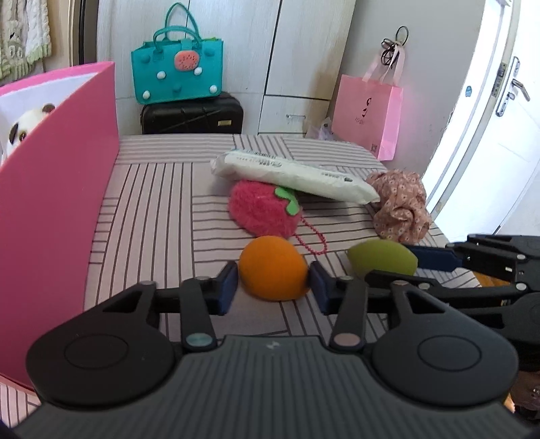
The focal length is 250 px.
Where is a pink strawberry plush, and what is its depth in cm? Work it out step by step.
Location: (263, 209)
Endpoints: (228, 203), (301, 218)
Apparent span = √((301 - 228)² + (218 - 203)²) = 75 px
True span ≈ 5.7 cm
Depth = focal length × true span / apparent span = 250 × 5.7 / 75 = 19.0 cm
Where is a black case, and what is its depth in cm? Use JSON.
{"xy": [192, 115], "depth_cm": 72.3}
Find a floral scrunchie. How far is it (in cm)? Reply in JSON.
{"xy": [399, 209], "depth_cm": 19.6}
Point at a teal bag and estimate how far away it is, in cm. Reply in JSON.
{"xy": [177, 74], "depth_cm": 65.2}
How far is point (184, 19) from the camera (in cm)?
65.9
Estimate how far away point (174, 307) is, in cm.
8.5
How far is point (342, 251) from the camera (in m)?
0.203
